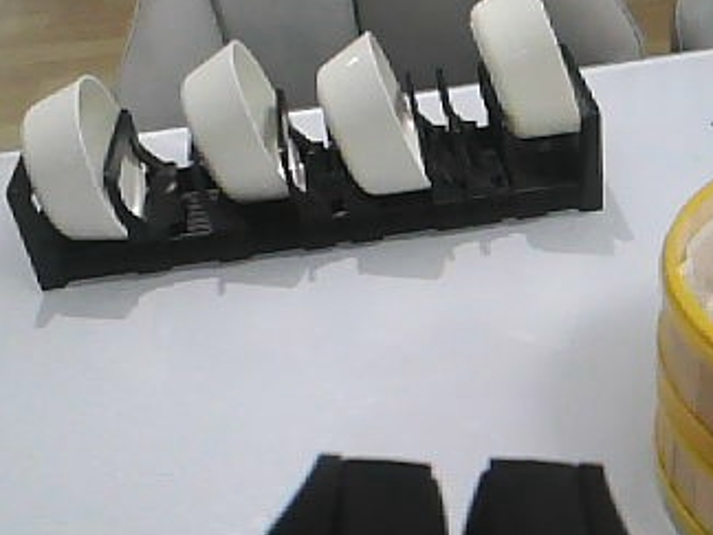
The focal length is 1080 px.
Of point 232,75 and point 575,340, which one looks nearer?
point 575,340

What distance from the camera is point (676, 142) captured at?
0.829 metres

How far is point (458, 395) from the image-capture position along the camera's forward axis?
626 mm

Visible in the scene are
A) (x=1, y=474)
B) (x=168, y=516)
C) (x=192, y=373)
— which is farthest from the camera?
(x=192, y=373)

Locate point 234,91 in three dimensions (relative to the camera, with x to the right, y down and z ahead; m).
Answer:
(-0.081, -0.118, 0.737)

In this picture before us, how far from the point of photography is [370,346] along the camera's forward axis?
0.676 m

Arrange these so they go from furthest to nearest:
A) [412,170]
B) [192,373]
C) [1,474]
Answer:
[412,170]
[192,373]
[1,474]

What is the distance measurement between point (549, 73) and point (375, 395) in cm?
24.5

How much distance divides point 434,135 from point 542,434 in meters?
0.314

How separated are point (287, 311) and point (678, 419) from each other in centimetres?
30.3

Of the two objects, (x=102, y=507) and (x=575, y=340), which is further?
(x=575, y=340)

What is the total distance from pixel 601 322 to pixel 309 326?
0.188 meters

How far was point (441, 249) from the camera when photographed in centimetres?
75.0

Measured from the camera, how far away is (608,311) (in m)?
0.670

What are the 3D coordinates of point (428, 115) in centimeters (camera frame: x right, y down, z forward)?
(6.1, -13.0, 92.3)

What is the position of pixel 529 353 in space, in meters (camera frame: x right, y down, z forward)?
(0.105, 0.052, 0.648)

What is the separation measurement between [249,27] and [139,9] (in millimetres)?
102

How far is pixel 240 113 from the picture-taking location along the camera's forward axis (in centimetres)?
72.9

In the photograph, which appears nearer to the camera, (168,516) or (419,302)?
(168,516)

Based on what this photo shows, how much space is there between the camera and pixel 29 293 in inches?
30.59

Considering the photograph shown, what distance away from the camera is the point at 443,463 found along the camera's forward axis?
58.3cm

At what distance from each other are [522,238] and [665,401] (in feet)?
0.852

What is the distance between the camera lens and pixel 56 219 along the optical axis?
2.457ft
